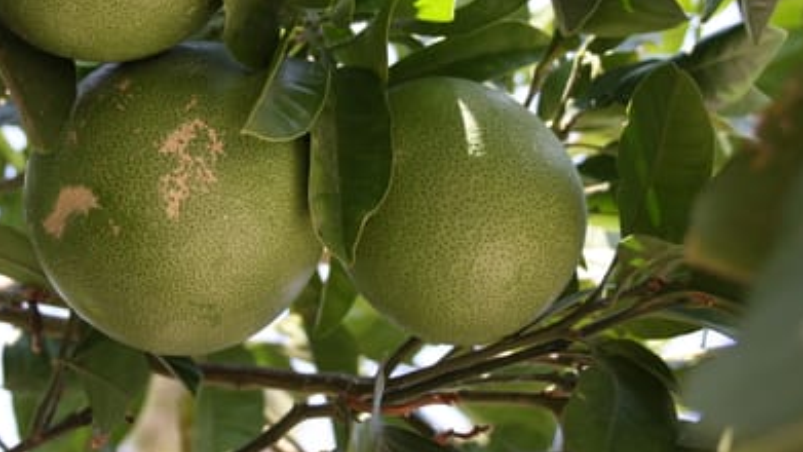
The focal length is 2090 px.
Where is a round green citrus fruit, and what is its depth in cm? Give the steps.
Location: (173, 204)
Edge pixels: (132, 64), (214, 348)
Span in pixels = √((214 - 132)² + (348 - 64)²) = 296 px
Actual span ≈ 11.8 cm
Depth = focal length · actual span / span in pixels = 2090 · 11.8 / 296 = 83.3 cm
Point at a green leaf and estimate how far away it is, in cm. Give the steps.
Location: (350, 159)
Edge pixels: (337, 255), (360, 68)
Span in pixels = √((360 - 337)² + (255 - 68)²) = 188 px
Actual span ≈ 7.4 cm
Depth = focal length · actual span / span in pixels = 2090 · 7.4 / 188 = 82.3 cm
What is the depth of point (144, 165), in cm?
82.6
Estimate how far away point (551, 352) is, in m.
0.884
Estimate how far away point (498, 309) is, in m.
0.844
